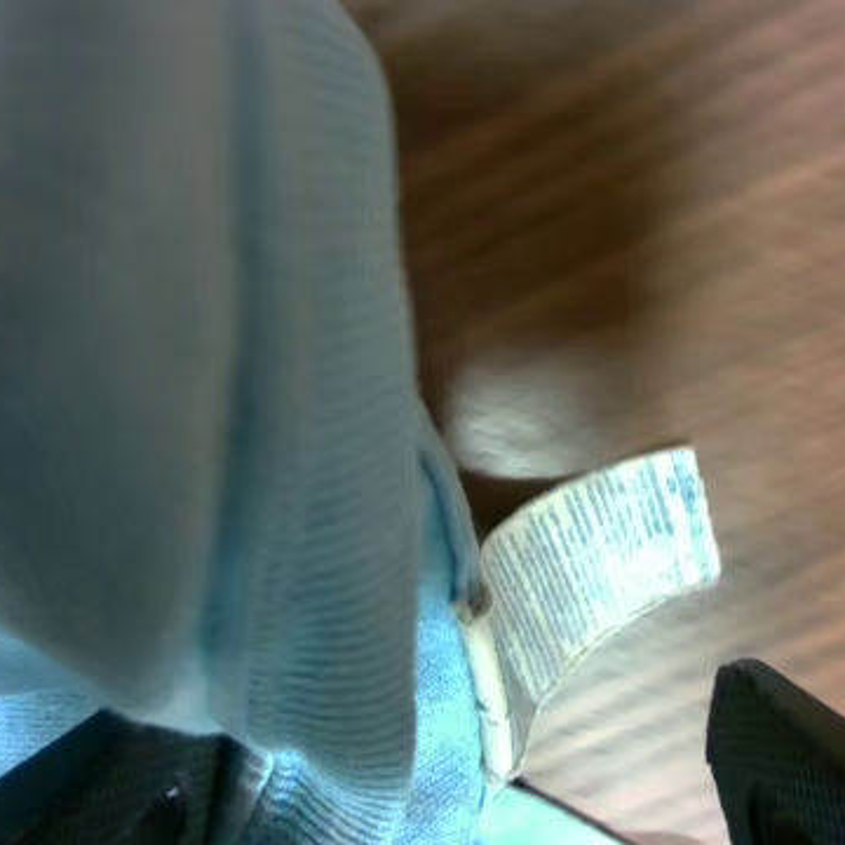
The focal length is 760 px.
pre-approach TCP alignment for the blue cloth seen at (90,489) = 0.04 meters to the left, then 0.03 meters up.
